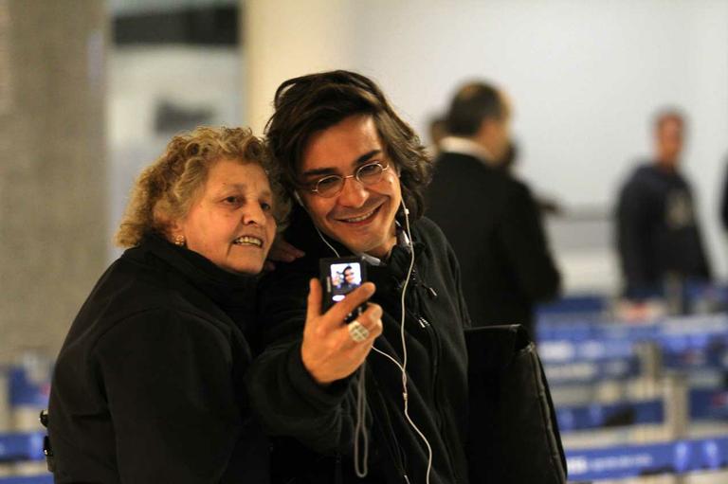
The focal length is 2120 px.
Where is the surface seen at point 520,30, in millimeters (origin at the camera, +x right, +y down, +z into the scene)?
(1447, -1950, 19601)

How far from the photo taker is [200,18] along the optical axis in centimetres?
1677

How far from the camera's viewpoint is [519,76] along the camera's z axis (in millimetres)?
19669

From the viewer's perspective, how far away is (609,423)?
24.1 ft

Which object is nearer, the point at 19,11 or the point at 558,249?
the point at 19,11

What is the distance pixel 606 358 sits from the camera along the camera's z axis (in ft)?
36.9

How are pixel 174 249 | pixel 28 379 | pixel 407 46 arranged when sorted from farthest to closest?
pixel 407 46, pixel 28 379, pixel 174 249

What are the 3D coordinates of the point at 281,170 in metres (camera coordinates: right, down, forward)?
(-0.14, -0.13, 3.70)

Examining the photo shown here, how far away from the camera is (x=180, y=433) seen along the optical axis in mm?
3308

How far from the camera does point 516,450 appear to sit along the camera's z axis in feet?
13.1

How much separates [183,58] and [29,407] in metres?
8.37

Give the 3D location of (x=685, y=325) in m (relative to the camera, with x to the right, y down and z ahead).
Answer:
(1.91, 0.49, 12.59)

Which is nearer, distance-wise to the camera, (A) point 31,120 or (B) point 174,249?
(B) point 174,249

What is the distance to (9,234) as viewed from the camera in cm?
1024

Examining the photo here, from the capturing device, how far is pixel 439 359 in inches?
152

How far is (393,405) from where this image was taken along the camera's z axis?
3644 millimetres

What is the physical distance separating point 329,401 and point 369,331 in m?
0.14

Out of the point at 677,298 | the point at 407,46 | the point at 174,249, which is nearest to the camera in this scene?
the point at 174,249

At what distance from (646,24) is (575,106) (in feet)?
3.93

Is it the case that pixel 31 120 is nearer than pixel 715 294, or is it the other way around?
pixel 31 120

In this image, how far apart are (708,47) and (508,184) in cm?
1404

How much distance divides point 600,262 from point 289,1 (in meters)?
5.58

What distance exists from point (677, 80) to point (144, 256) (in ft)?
58.1
